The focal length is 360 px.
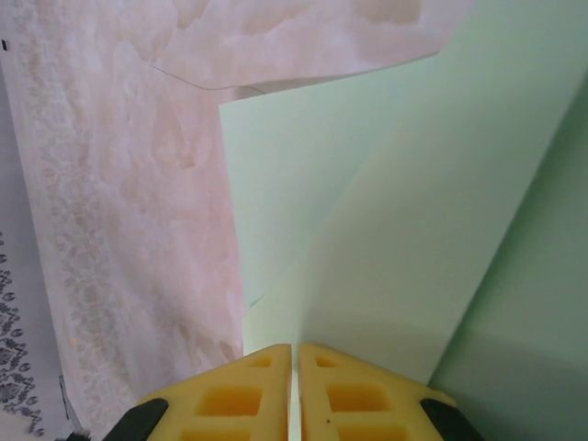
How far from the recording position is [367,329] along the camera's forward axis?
79mm

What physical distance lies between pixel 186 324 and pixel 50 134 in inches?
9.39

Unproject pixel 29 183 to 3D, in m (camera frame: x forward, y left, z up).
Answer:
(0.439, 0.325, 0.050)

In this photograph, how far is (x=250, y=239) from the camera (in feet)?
0.350

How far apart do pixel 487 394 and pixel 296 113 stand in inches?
2.67

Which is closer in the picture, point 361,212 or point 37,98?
point 361,212

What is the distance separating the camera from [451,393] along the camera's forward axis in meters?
0.067

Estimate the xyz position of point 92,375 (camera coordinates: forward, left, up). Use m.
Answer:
(0.347, 0.196, -0.147)

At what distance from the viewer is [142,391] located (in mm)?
225

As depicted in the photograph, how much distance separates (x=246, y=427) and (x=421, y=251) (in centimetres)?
4.2

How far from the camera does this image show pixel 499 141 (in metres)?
0.054

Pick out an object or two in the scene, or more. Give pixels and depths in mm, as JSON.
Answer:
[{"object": "paper", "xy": [441, 211], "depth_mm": 63}]

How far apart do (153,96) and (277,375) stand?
11.5cm

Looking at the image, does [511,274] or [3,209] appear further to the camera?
[3,209]

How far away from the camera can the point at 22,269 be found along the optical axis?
0.520 metres

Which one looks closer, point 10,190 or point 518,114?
point 518,114

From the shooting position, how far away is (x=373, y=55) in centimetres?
6.7

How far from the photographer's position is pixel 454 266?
0.206ft
